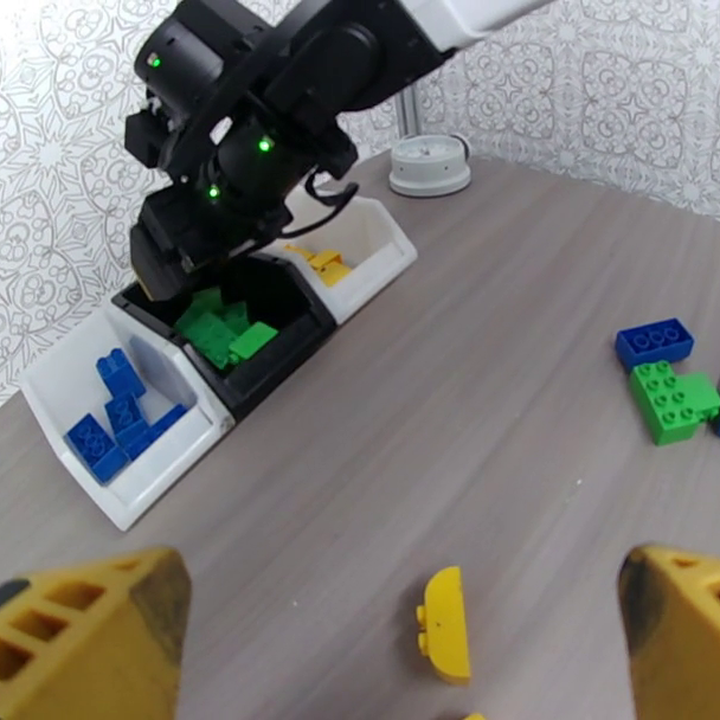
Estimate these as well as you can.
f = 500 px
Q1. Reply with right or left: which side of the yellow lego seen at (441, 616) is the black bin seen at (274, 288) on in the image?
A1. Left

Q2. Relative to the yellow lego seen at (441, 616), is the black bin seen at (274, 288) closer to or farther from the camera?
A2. Farther

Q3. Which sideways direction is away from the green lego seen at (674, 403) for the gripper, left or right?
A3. Left

